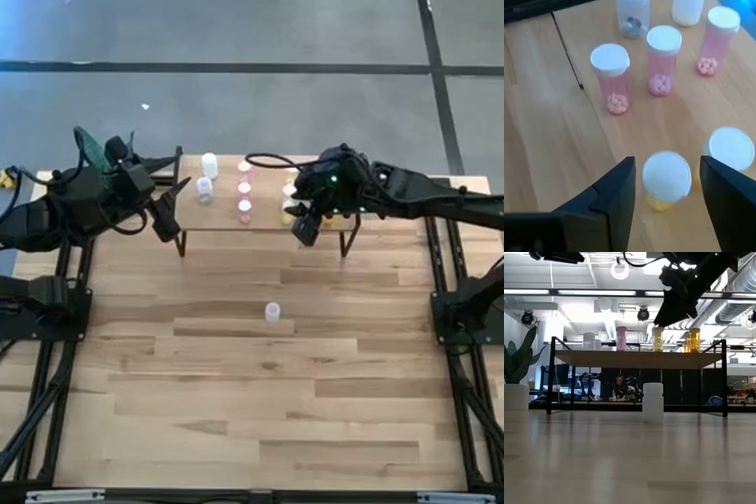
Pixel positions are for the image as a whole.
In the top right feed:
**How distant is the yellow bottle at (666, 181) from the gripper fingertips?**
0.6 inches

